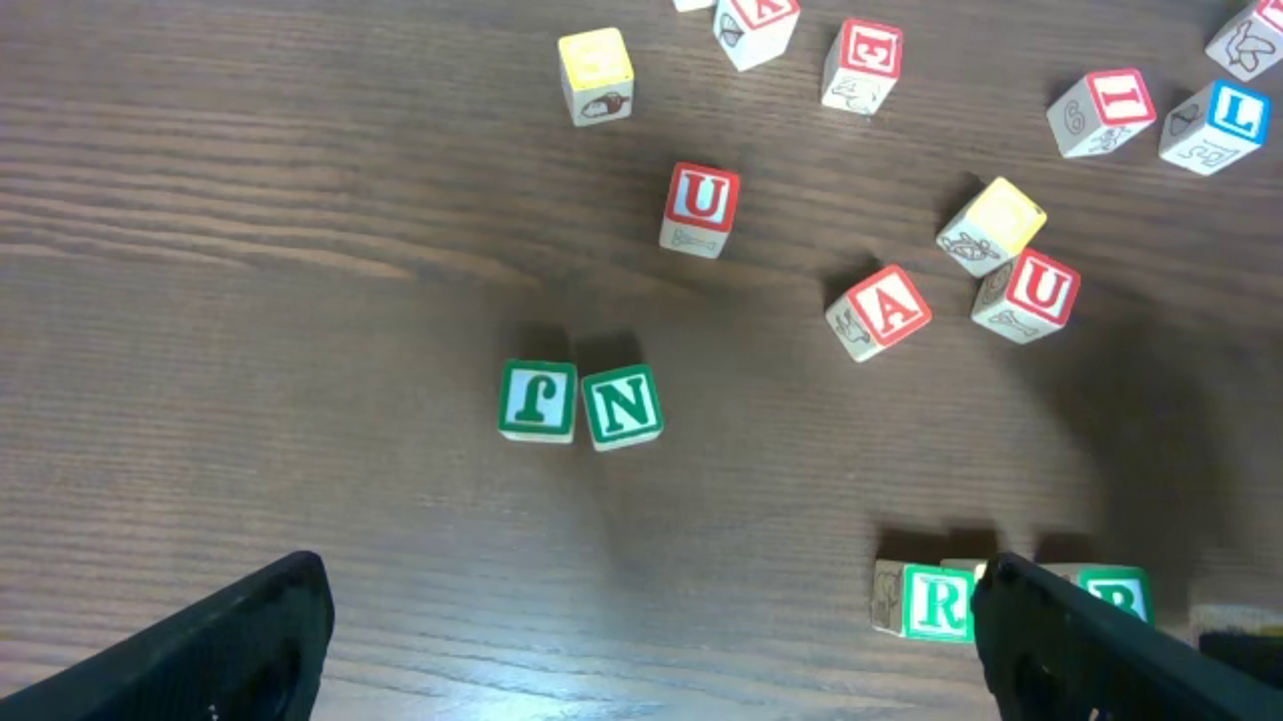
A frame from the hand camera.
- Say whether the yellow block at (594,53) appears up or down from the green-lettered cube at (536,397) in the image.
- Up.
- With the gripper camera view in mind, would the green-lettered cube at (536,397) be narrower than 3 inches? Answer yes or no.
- Yes.
